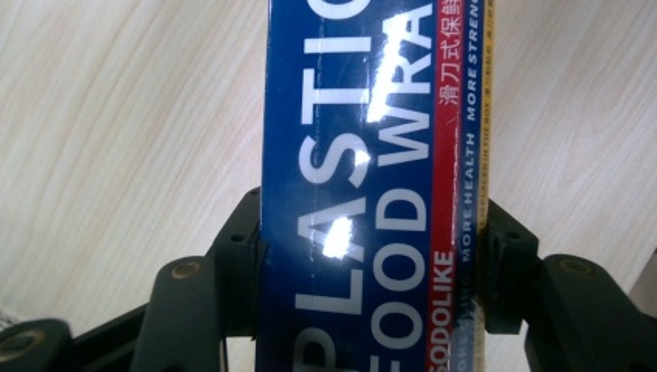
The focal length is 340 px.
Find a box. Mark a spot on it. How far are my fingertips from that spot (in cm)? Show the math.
Where the fingertips would meet: pixel (357, 208), depth ~ 11.4 cm
Box: pixel (380, 65), depth ~ 7.5 cm
Ahead = object depth - fingertip depth = 7.5 - 11.4 = -3.9 cm
Right of the fingertips ~ 0.2 cm
Down from the fingertips ~ -3.4 cm
Straight-line distance = sqrt(ahead**2 + right**2 + down**2) = sqrt((-3.9)**2 + 0.2**2 + (-3.4)**2) = 5.2 cm
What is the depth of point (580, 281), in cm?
6.4
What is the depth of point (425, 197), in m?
0.073
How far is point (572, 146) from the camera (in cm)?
21.3
